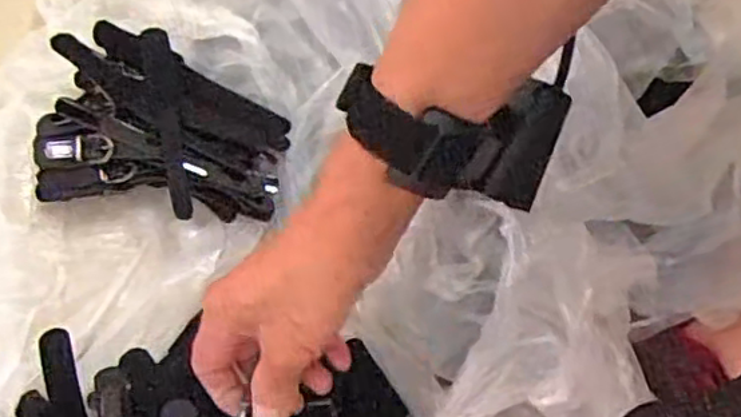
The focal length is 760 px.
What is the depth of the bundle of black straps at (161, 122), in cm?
45.8
